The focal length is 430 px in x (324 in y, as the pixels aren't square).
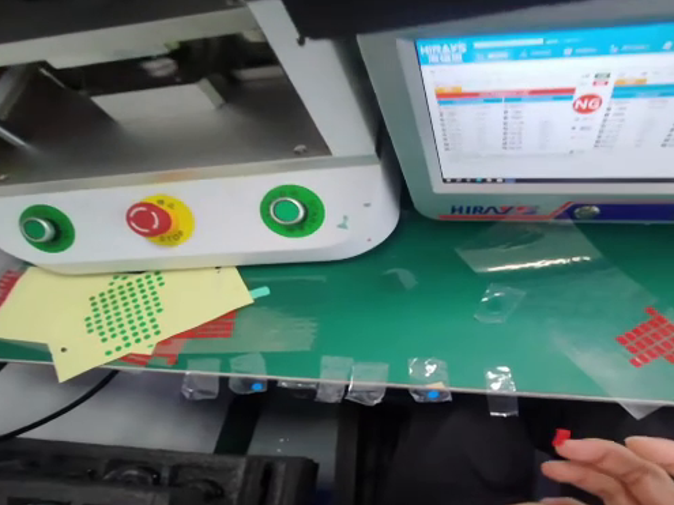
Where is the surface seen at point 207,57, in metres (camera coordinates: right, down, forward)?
(-0.108, -0.226, 0.489)

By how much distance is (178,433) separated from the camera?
2.596 ft

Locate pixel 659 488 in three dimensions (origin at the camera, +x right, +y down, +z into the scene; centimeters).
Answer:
(13.3, 12.9, 13.8)

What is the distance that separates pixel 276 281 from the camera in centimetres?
45.1

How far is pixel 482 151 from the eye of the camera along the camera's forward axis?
0.329 metres

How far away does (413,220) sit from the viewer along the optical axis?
18.04 inches

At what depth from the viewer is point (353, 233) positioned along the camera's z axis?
406 mm

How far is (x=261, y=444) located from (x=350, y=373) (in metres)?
0.793

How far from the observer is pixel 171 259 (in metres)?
0.469

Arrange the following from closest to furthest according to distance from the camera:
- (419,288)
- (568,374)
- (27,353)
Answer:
(568,374), (419,288), (27,353)

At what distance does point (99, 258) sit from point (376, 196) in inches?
11.44

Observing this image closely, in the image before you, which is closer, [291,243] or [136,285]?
[291,243]

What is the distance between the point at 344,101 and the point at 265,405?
0.899 m

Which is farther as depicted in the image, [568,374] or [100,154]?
[100,154]

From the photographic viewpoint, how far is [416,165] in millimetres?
358

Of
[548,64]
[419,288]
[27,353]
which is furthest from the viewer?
[27,353]

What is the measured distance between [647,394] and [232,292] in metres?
0.389

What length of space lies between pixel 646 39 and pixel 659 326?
0.247 meters

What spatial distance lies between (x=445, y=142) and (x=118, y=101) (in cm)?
32.8

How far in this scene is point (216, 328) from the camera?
43.8 cm

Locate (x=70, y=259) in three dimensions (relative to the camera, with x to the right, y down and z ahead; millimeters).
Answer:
(-257, 17, 506)

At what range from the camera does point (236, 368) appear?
0.397 metres

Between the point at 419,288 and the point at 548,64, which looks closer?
the point at 548,64
